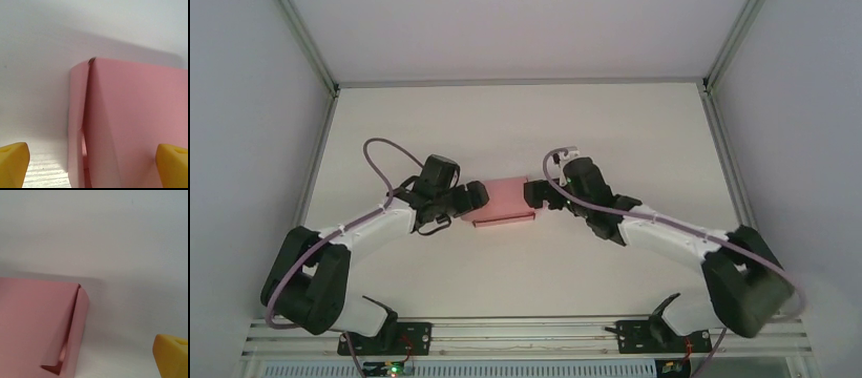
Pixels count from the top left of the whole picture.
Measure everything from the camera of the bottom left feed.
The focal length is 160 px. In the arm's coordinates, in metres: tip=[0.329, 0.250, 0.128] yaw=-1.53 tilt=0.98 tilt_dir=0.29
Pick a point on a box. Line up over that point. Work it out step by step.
Box: at (25, 320)
Spot straight below the gripper: (108, 352)
Gap right in the image ≈ -0.075 m
Gap up in the image ≈ 0.030 m
Image right, in the arm's axes = (cos(yaw), sin(yaw)) = (cos(-1.53), sin(-1.53)) = (0.041, -0.999)
Image up, in the arm's axes = (-sin(yaw), cos(yaw)) = (0.999, 0.041)
Move = gap right × image right + gap up × image up = -0.075 × (0.041, -0.999) + 0.030 × (0.999, 0.041) = (0.027, 0.076) m
Goal = tip + move = (0.329, 0.250) + (0.027, 0.076) = (0.356, 0.326) m
Distance to move = √(0.027² + 0.076²) = 0.081 m
Lined up to begin with (within 0.02 m)? 0.081 ≥ 0.02, so no
